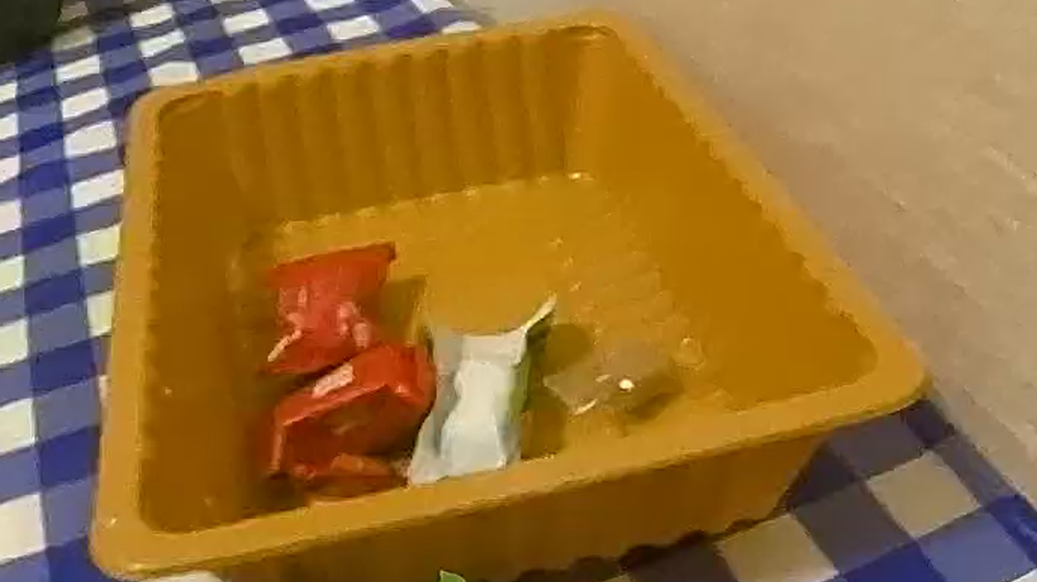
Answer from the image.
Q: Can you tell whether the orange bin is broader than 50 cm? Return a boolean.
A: false
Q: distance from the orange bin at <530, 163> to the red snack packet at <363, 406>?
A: 18.7 cm
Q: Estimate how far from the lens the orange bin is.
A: 48.3 cm
